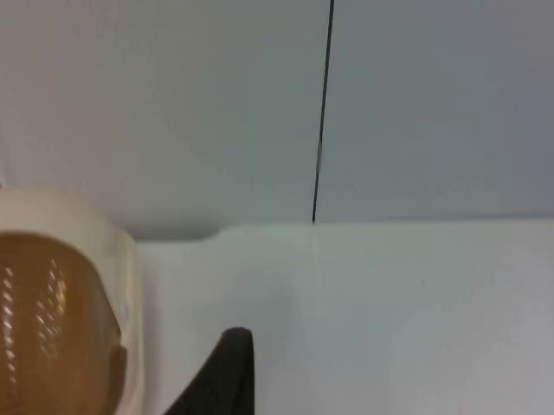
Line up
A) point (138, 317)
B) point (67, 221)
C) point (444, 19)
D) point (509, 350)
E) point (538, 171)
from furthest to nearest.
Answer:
point (538, 171) > point (509, 350) > point (444, 19) > point (138, 317) > point (67, 221)

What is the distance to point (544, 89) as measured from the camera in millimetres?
597

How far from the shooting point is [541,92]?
59.9 centimetres

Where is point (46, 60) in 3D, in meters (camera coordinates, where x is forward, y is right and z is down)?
(0.548, -0.236, -0.167)

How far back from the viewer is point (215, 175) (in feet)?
2.186

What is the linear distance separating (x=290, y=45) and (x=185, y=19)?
107 mm

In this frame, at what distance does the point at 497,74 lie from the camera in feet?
1.904

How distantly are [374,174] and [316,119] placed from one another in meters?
0.118

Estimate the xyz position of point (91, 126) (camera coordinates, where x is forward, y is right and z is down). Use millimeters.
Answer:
(608, -211, -110)

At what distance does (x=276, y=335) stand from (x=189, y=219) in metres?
0.218

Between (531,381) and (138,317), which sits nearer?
(138,317)

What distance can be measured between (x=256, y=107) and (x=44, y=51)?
224mm

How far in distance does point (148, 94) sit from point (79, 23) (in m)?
0.096

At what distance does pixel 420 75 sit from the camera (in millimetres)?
576

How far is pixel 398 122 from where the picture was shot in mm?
619

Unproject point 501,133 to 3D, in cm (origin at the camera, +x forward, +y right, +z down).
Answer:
(63.8, 27.0, -10.7)

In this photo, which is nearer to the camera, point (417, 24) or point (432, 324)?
point (417, 24)

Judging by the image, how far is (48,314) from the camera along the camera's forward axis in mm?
375

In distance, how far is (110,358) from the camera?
1.362 feet

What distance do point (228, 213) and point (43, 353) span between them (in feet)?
1.221

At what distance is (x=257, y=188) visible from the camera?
26.94 inches

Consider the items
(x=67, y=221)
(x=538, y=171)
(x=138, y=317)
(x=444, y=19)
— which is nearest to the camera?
(x=67, y=221)

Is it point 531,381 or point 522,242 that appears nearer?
point 531,381
